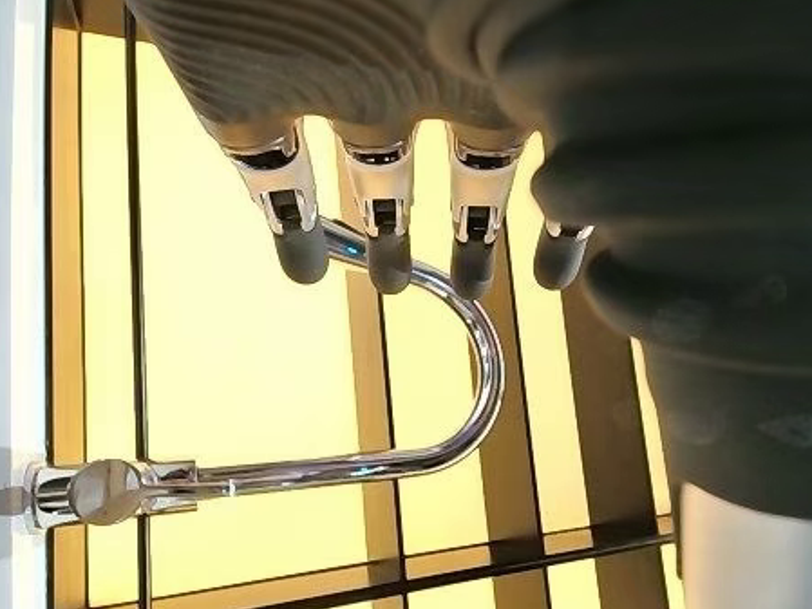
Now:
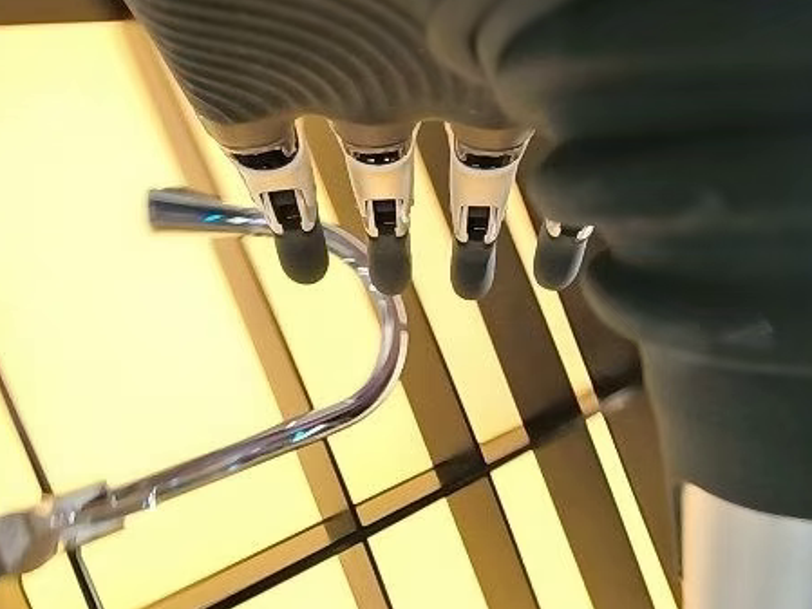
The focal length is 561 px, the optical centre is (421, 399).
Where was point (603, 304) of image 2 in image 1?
on the gripper
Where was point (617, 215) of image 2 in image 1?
on the gripper
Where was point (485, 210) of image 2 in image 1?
on the gripper
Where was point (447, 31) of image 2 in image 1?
on the gripper
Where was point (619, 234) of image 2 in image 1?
on the gripper
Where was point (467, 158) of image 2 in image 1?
on the gripper
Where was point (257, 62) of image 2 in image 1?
on the gripper
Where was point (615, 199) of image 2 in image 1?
on the gripper
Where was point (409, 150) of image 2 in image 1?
on the gripper
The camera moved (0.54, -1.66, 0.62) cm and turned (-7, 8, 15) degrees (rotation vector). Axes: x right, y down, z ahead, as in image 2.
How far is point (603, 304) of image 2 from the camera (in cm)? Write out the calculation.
Match in image 1: it moves with the camera, so can't triangulate
Depth: about 7.0 cm
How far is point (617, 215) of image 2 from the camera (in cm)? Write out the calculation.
Match in image 1: it moves with the camera, so can't triangulate
Depth: about 6.2 cm
